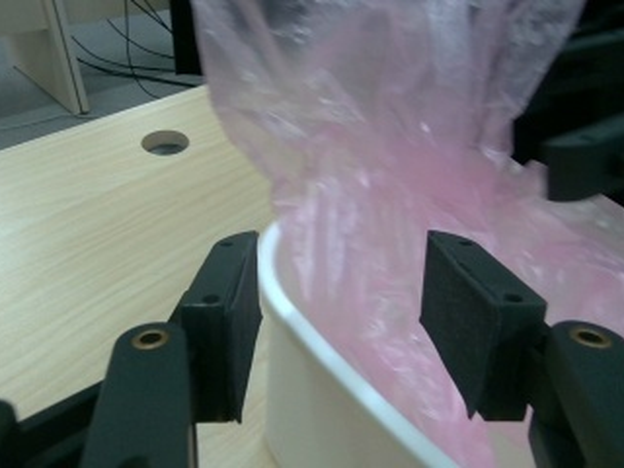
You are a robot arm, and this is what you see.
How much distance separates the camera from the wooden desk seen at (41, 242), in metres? 0.334 m
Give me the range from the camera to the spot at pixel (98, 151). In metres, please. 0.430 m
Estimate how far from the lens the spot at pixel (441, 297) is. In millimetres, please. 93 mm
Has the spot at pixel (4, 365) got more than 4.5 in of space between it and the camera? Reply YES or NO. YES
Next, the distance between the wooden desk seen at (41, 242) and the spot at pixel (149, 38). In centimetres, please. 212.8 cm
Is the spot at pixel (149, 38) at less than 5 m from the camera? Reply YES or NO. YES
